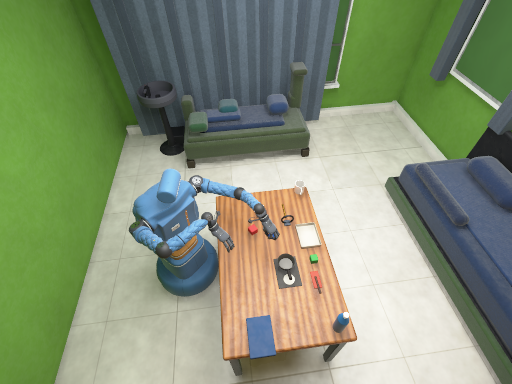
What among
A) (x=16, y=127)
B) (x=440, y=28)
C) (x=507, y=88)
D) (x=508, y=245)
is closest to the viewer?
(x=16, y=127)

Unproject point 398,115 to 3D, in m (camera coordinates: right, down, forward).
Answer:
(2.211, -1.187, 4.341)

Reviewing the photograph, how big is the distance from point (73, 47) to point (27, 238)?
2.09m

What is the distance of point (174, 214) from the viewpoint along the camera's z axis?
1.86 metres

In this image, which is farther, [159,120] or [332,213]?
[159,120]

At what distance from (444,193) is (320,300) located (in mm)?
1640

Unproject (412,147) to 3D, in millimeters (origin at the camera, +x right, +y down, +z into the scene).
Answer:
(2169, -617, 3878)

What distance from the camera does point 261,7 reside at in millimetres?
3041

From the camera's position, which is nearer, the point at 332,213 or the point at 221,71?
the point at 332,213

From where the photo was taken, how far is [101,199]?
3.19m

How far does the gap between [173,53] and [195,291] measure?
2668 millimetres

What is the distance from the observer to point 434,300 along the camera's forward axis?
2493mm

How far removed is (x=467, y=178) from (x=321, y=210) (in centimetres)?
145.9

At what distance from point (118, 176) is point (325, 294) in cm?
297.5

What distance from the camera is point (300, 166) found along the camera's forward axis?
366.5cm

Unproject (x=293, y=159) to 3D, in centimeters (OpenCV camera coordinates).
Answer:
(50.4, -43.6, 375.7)

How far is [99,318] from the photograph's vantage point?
2.44 meters

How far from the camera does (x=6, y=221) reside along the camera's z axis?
185.4 centimetres

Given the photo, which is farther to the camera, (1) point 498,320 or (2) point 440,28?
(2) point 440,28

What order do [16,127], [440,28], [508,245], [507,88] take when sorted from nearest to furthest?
[16,127] → [508,245] → [507,88] → [440,28]

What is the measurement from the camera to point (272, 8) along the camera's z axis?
10.075ft

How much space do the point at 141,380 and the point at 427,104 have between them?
4.48 m

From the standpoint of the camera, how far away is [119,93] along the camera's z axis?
12.466 ft
